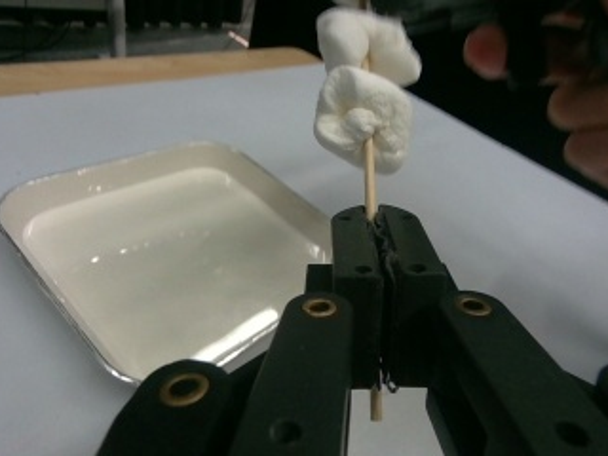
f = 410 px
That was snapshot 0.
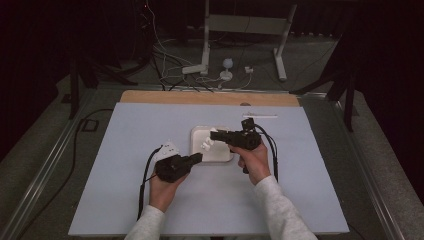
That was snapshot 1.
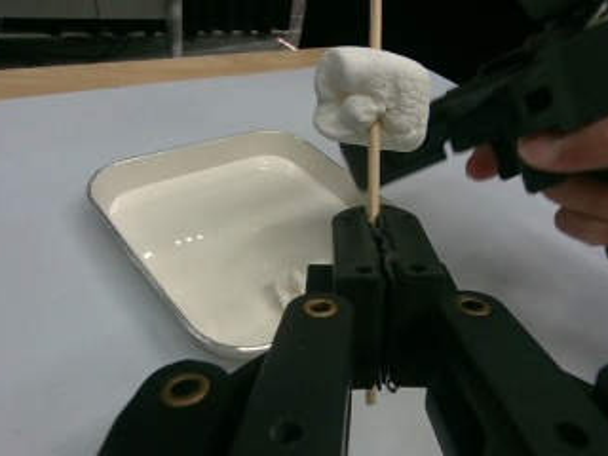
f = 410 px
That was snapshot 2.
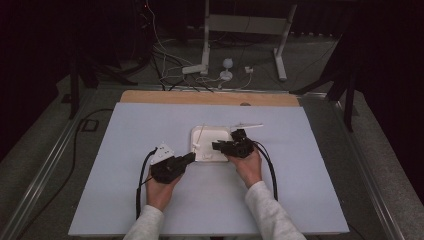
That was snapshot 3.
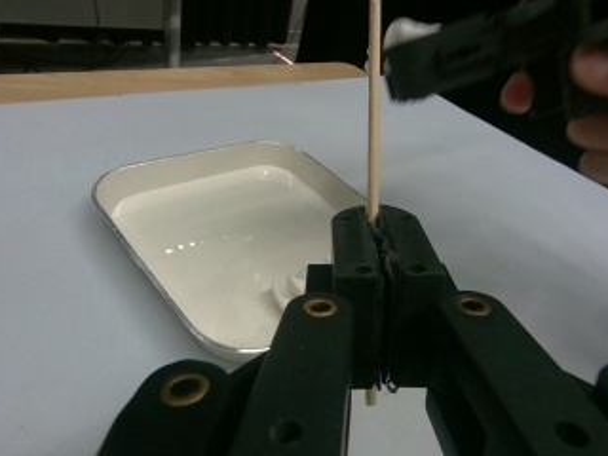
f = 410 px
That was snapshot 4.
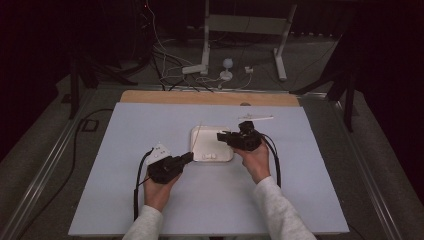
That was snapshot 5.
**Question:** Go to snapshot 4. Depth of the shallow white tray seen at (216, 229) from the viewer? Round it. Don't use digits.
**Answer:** Twenty-six centimetres.

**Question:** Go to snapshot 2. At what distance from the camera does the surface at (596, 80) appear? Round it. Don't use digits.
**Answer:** Thirteen centimetres.

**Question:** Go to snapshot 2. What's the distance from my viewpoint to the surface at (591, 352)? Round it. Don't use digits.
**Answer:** Twenty-two centimetres.

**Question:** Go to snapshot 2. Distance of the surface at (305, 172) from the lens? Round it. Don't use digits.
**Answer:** Thirty-one centimetres.

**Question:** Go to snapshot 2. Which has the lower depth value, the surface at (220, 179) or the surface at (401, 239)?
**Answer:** The surface at (401, 239).

